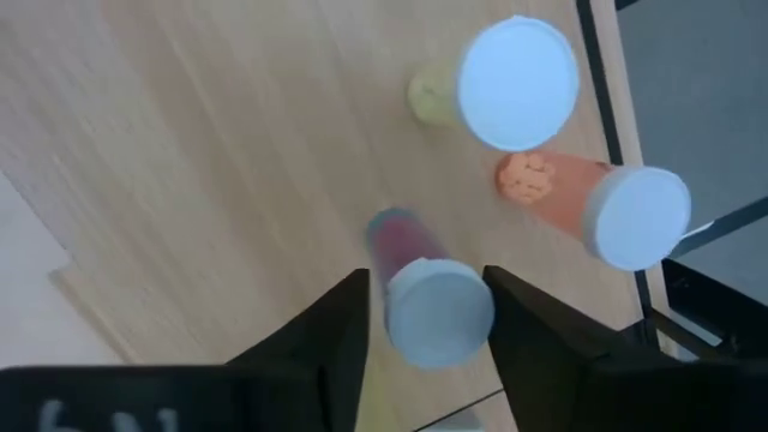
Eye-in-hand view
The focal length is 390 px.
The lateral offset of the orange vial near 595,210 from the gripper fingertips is 1.6 inches to the right.
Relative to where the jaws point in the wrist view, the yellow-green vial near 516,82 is 2.1 inches up.
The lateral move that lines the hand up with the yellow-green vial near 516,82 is 0.6 inches to the right.
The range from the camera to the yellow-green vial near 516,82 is 3.1 inches.
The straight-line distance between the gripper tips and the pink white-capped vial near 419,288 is 0.7 inches.
